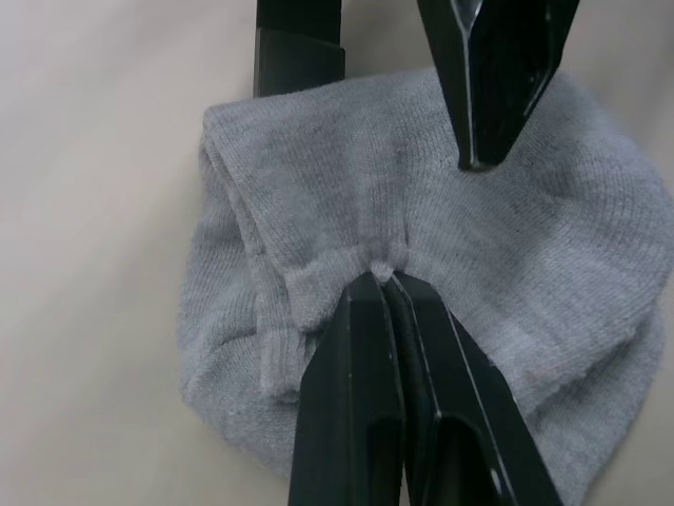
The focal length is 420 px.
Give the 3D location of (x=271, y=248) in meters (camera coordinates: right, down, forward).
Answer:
(-0.015, -0.001, 0.098)

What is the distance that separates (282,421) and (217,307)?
33mm

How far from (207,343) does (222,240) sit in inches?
1.09

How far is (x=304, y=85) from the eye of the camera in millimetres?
112

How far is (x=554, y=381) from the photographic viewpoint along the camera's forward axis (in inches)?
3.28

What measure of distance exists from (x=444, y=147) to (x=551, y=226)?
3.3 cm

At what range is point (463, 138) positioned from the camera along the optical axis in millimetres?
71

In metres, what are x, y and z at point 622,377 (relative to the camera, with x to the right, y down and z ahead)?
(0.062, 0.027, 0.087)

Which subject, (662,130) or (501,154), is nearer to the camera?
(501,154)

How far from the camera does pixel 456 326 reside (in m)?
0.072

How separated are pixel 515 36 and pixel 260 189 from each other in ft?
0.209

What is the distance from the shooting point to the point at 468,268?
3.94 inches

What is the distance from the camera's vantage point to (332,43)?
122 mm

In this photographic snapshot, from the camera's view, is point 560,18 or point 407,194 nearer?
point 560,18

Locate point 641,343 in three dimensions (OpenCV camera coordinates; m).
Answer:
(0.066, 0.019, 0.086)

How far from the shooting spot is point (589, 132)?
100mm

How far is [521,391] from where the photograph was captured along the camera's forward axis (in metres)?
0.082

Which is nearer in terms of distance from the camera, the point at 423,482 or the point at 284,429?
the point at 423,482

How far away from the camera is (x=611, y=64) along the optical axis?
118 mm

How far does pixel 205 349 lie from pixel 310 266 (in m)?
0.031

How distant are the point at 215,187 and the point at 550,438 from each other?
103 mm
